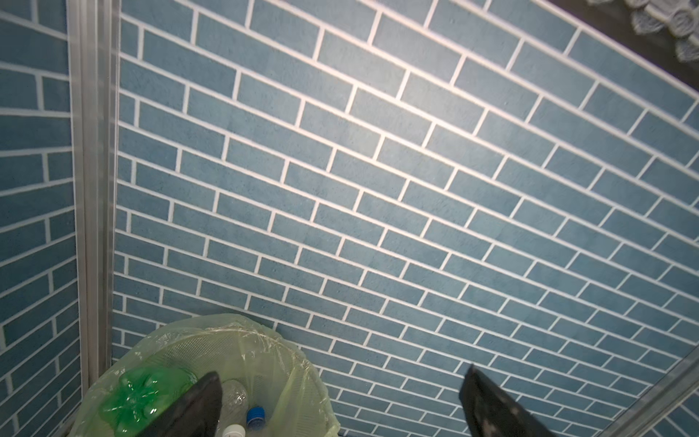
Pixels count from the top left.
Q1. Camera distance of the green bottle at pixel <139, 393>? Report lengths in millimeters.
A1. It's roughly 286 millimeters from the lens.

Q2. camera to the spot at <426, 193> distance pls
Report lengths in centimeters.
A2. Close to 40.0 centimeters.

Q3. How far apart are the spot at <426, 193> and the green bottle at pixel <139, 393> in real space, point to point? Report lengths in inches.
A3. Straight line: 18.1 inches.

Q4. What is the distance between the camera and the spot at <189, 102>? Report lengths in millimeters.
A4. Maybe 348 millimeters.

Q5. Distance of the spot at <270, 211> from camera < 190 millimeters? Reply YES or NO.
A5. NO

